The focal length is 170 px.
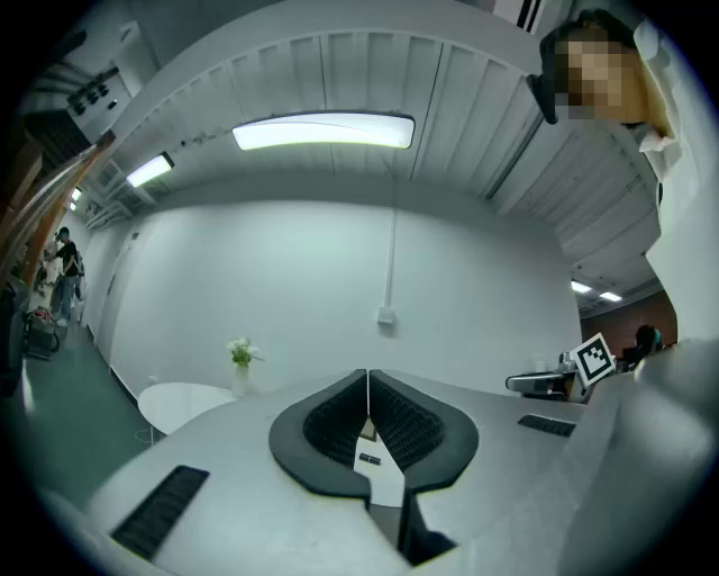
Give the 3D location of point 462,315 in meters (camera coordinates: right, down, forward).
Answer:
(0.653, 0.190, 1.034)

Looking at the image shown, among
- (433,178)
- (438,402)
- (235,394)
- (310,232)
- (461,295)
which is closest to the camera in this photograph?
(438,402)

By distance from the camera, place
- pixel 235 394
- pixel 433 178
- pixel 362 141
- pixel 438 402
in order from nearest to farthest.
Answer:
pixel 438 402, pixel 235 394, pixel 362 141, pixel 433 178

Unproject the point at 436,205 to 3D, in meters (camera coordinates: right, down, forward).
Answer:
(0.639, -0.722, 1.354)

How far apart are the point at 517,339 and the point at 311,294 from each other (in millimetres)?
1508

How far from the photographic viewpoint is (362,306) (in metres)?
1.030

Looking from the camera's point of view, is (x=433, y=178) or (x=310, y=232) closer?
(x=310, y=232)

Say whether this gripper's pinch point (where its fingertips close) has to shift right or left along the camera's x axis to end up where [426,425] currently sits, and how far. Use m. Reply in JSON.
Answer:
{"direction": "right", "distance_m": 0.019}

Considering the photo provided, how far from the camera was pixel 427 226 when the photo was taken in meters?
1.265

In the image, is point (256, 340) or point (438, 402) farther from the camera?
point (256, 340)

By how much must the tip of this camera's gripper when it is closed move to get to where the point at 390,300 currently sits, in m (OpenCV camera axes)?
(0.157, 0.034, 0.939)

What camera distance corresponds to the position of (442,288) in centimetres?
109.3

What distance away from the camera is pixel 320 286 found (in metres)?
1.061

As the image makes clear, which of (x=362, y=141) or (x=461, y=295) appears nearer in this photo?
(x=362, y=141)

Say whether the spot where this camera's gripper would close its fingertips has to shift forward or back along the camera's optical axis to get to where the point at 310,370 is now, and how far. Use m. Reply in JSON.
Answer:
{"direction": "forward", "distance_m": 0.778}

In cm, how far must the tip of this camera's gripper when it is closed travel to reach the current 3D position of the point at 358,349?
88.8

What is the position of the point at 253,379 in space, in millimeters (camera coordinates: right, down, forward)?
(-662, 556, 840)

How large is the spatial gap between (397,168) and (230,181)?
1793 millimetres

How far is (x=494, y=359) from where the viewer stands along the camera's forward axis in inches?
36.81

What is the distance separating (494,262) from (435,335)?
32.79 inches

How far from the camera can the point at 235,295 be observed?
1013mm

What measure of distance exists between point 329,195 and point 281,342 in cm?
120.6

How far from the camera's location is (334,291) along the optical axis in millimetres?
1054

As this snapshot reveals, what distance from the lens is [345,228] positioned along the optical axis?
1218 millimetres

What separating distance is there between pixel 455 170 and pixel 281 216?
1.563 metres

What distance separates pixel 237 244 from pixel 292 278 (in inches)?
23.88

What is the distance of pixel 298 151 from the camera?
4.111ft
